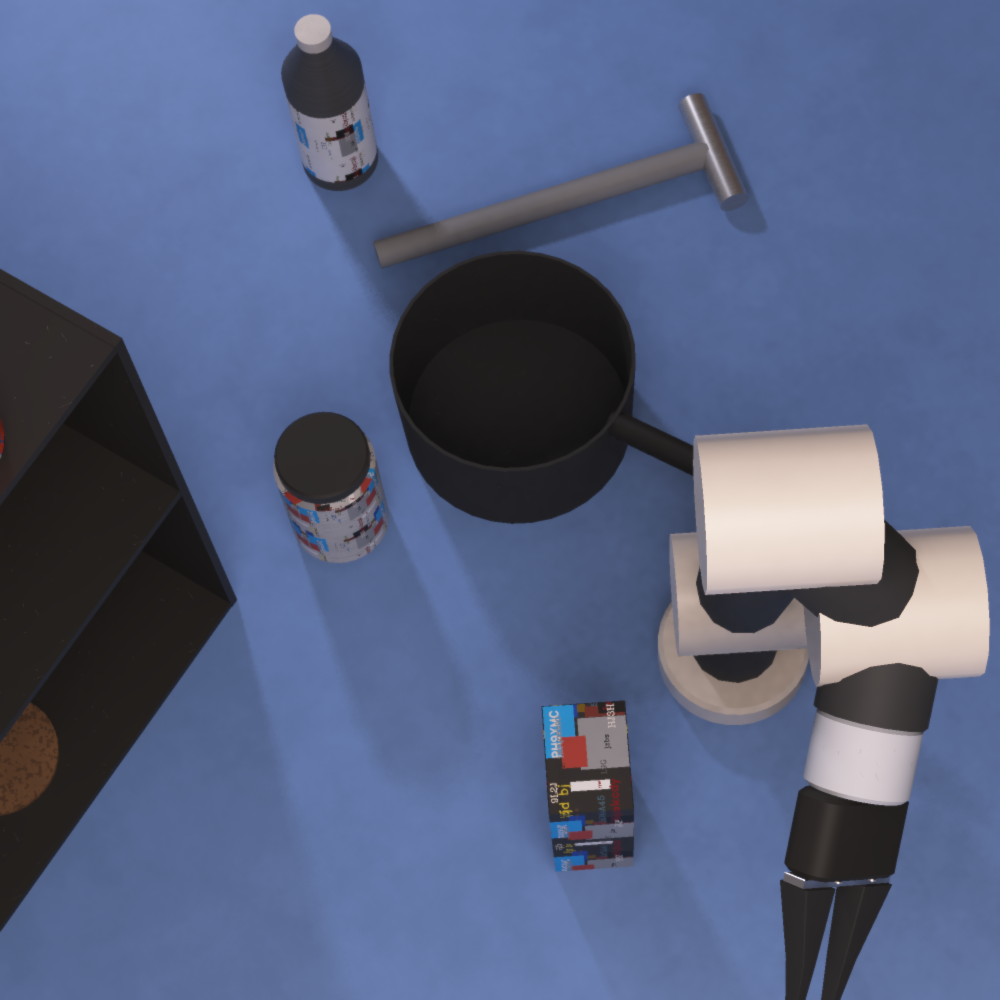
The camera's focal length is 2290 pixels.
Any idea how far the jar at (x=331, y=487) is from the hammer at (x=585, y=191)? (in feet)
=> Approximately 1.3 feet
Tell me how far into the scene the box at (x=589, y=785) sits, measured from the camera. (in feet)
=> Approximately 5.4 feet
How far from the camera would you say the hammer at (x=585, y=191) is? (in feet)
=> Approximately 6.6 feet
What's the z-distance of the jar at (x=331, y=487) from the camera? (in feet)
=> Approximately 5.9 feet
For this image, determine the depth of the pot at (x=520, y=387). (in feet)
=> Approximately 6.5 feet
Depth of pixel (x=471, y=411) from the viewer? (in feet)
=> Approximately 6.4 feet
Let me check the distance from the pot at (x=520, y=387) to pixel (x=934, y=539). (in feet)
=> Approximately 2.1 feet
Depth estimate for pixel (x=645, y=450), please. (in feet)
=> Approximately 6.0 feet
